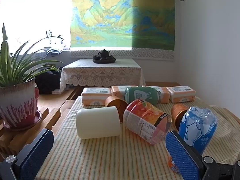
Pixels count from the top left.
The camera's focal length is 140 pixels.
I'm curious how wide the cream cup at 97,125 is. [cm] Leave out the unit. 9.9
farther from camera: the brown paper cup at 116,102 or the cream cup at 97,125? brown paper cup
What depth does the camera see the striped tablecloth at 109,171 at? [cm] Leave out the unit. 22.8
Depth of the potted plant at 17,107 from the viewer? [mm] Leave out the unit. 314
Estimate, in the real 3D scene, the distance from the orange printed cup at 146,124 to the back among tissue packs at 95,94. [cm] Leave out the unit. 25.6
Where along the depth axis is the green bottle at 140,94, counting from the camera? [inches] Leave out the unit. 17.4
